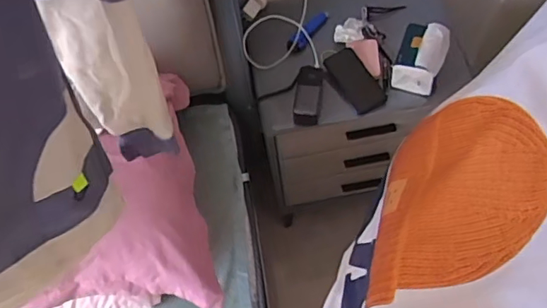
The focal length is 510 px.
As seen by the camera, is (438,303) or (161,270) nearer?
(438,303)

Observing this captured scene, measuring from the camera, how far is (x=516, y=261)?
0.232 m

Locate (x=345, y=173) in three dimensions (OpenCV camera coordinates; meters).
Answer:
(0.194, 0.053, 1.378)

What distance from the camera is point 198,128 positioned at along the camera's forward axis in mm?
1211

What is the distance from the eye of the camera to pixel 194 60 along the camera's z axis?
1.167 metres

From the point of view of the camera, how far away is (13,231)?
0.532 meters

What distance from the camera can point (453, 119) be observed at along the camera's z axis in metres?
0.296

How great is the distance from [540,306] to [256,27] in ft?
3.364

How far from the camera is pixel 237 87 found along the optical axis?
1271 mm

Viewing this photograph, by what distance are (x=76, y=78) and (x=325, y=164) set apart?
0.850 m

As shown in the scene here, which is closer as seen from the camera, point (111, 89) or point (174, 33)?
point (111, 89)

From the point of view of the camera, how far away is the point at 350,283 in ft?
1.339

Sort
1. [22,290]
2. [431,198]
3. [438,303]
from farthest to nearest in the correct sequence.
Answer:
[22,290] → [431,198] → [438,303]

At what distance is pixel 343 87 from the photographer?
1158 mm

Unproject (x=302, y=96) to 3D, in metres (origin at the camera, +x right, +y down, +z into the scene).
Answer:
(0.063, -0.124, 1.098)

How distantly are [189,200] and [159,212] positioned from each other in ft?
0.236

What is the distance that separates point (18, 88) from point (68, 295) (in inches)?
20.67

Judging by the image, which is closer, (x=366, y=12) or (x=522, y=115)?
(x=522, y=115)

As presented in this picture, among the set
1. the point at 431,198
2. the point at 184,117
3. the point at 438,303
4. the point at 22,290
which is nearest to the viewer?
the point at 438,303

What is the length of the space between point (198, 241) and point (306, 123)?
36.2 centimetres

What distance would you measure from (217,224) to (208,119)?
28.1 cm

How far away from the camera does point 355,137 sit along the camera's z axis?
1223 millimetres

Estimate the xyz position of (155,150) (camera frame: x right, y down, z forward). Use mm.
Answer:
(-156, -4, 673)
